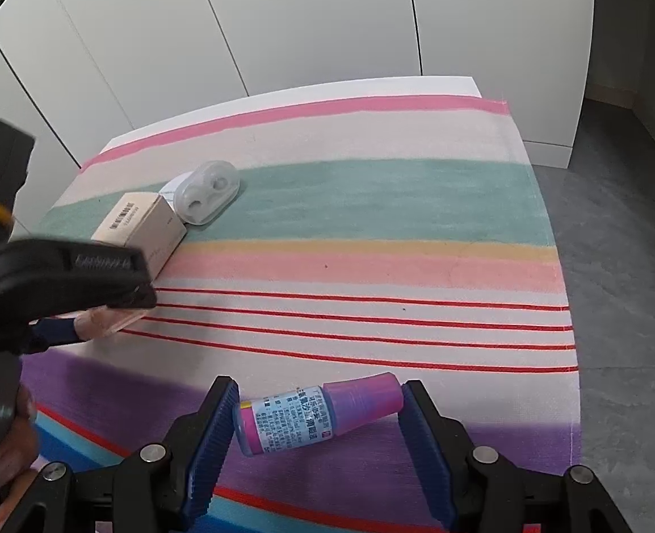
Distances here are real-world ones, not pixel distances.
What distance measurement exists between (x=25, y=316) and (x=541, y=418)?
0.711 feet

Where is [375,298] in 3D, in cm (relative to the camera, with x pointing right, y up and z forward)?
(2.7, -1.7, 19.3)

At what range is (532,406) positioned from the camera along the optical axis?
13.7 cm

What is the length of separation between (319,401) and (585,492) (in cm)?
8.3

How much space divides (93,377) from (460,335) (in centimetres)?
24.1

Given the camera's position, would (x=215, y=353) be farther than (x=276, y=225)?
No

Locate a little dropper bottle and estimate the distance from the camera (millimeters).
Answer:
(314,415), 102 millimeters

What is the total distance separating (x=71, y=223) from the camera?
0.342m

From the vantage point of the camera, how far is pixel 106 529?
132mm

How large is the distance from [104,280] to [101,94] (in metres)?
1.185

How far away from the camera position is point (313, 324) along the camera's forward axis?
7.51 inches

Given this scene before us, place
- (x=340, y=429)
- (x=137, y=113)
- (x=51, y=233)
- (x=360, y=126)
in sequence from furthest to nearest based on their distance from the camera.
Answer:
(x=137, y=113) → (x=51, y=233) → (x=360, y=126) → (x=340, y=429)

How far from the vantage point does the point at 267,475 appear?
145mm

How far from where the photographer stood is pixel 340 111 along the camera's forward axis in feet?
1.073

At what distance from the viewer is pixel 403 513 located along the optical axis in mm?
123

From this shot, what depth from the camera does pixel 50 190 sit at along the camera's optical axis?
3.513ft

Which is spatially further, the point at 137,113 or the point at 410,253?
the point at 137,113

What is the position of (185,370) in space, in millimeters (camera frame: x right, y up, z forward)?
(-85, -61, 190)
